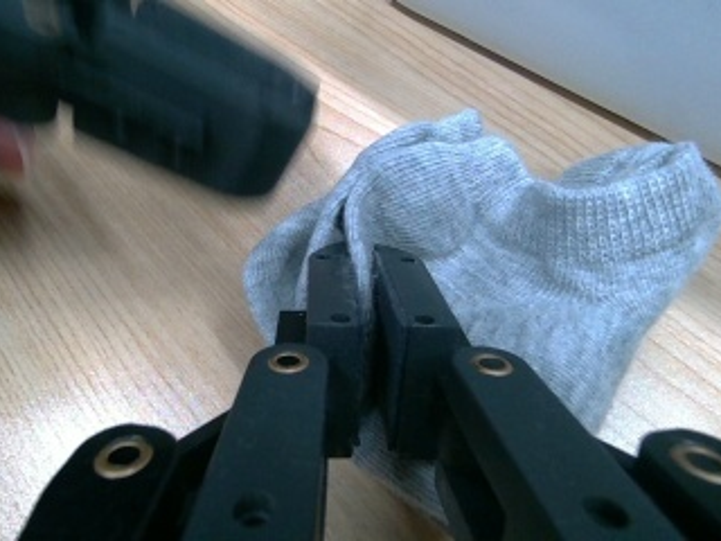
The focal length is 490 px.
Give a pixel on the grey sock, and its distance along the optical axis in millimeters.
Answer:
(519, 260), 95 millimeters

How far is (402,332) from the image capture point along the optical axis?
7.1cm

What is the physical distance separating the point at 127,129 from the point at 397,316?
0.194ft

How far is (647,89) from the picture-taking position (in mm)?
144

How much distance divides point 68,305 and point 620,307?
0.413 feet

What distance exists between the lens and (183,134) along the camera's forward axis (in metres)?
0.086

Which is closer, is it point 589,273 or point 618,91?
point 589,273

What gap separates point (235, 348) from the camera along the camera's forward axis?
0.387 feet

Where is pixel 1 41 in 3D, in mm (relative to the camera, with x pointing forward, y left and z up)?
(69, 54, 35)

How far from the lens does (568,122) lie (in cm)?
15.9

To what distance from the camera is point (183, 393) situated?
112mm

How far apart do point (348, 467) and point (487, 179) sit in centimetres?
6.4

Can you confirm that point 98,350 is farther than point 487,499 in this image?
Yes

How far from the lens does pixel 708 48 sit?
0.127 meters

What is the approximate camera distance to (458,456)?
0.068 meters

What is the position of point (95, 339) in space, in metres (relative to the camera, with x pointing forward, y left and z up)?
(0.118, 0.067, -0.017)

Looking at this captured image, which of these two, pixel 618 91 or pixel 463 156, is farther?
pixel 618 91

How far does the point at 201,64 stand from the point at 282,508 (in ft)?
0.237
